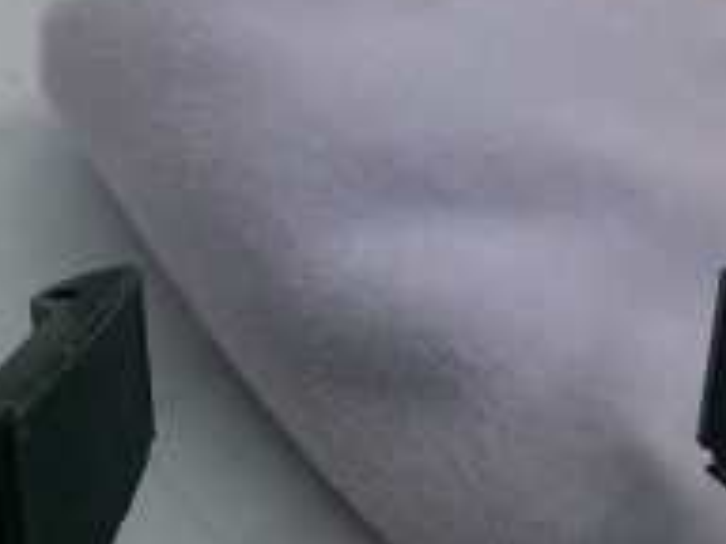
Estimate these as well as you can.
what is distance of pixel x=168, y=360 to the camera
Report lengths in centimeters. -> 13.2
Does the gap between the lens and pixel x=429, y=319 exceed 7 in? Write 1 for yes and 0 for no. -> 0
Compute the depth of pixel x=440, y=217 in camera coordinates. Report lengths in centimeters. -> 11.8
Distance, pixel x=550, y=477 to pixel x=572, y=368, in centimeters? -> 1.5
